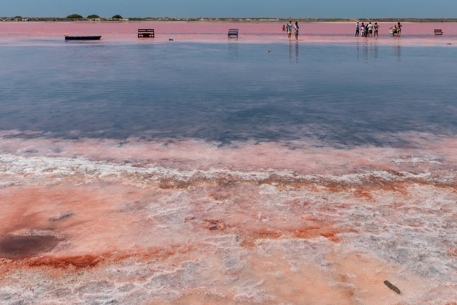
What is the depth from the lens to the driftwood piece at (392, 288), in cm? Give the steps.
Edge pixels: (383, 280), (401, 293)
Actual size across the line of sight ~ 21.5 cm
Size in pixels = sqrt((401 - 383)**2 + (293 - 280)**2) = 22 px
Focal length ~ 430 px
Depth = focal length * actual size / size in pixels = 430 * 21.5 / 22 = 420.2 cm
